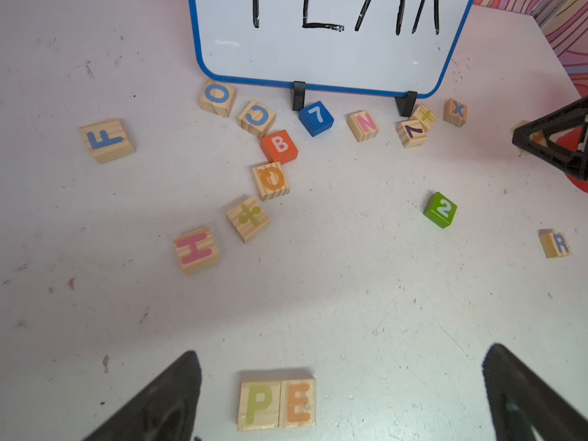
To center the block located at (x=107, y=142) on the tool axis, the gripper moves 194 millimetres left and 33 millimetres up.
The distance from the fingertips to the green cube located at (x=439, y=211) is 261 millimetres.
Looking down the gripper's axis, the fingertips are behind the blue cube located at (x=315, y=116) by 262 millimetres.
